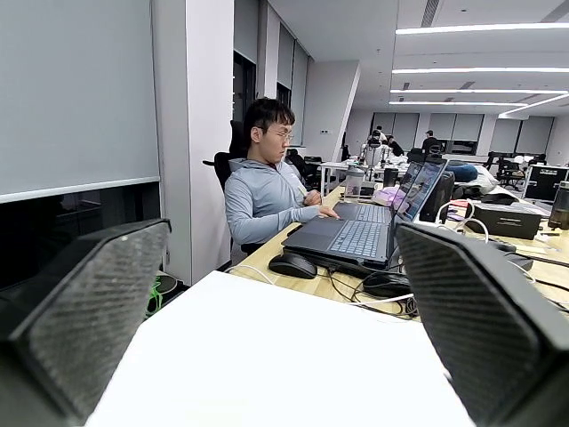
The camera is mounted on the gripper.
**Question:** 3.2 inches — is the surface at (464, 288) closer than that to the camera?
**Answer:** yes

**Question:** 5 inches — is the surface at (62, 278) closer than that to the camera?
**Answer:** yes

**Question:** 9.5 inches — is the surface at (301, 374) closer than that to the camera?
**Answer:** no

